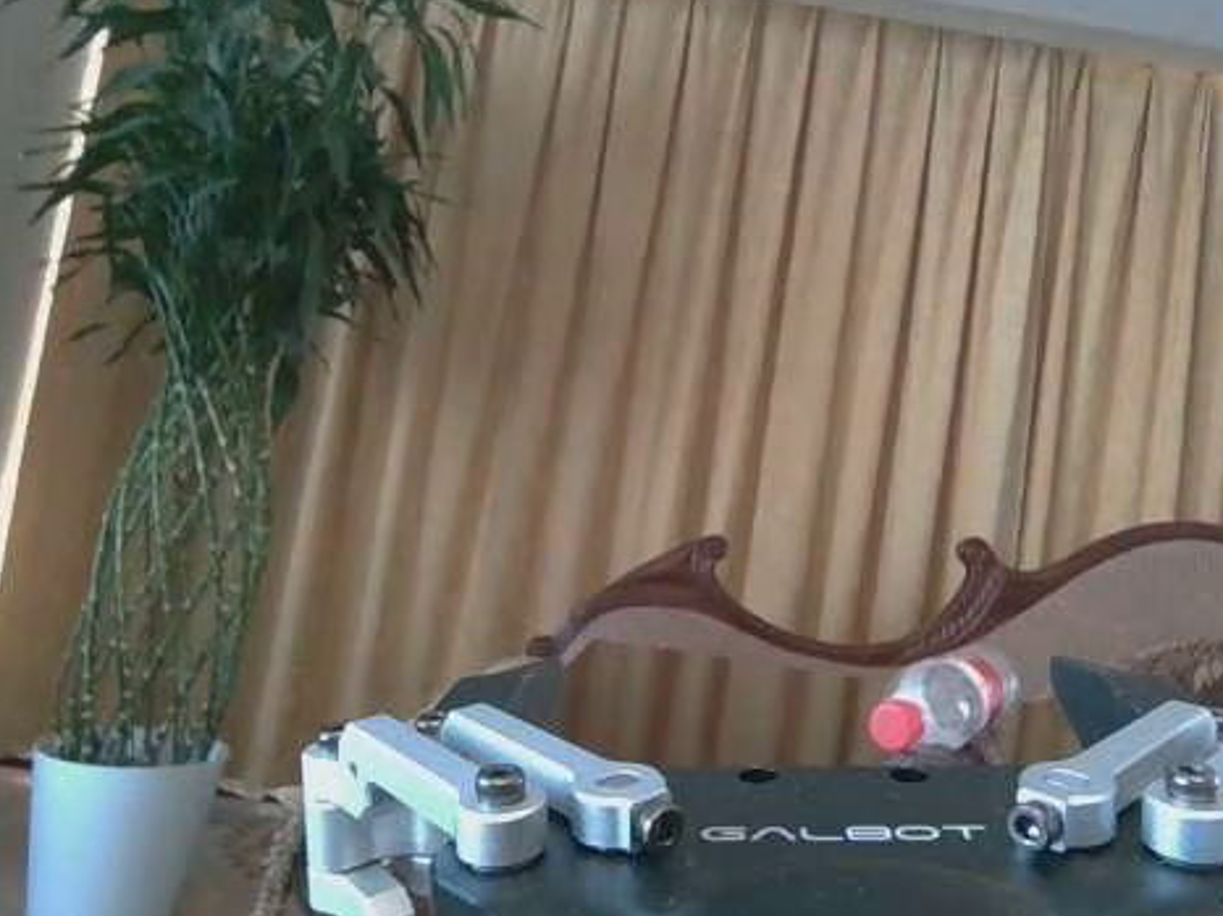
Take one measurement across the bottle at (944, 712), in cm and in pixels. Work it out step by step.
Physical size ≈ 7.1 cm
Edge pixels: (904, 672), (973, 741)
Size in pixels = √((973 - 904)² + (741 - 672)²) = 98 px
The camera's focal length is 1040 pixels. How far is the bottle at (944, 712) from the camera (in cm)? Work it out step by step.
Depth = focal length · physical size / size in pixels = 1040 · 7.1 / 98 = 75.3 cm
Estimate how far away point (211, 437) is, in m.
1.99
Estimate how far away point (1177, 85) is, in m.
2.89
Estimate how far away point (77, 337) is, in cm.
256.2
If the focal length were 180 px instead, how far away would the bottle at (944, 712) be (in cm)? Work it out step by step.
Depth = focal length · physical size / size in pixels = 180 · 7.1 / 98 = 13.0 cm
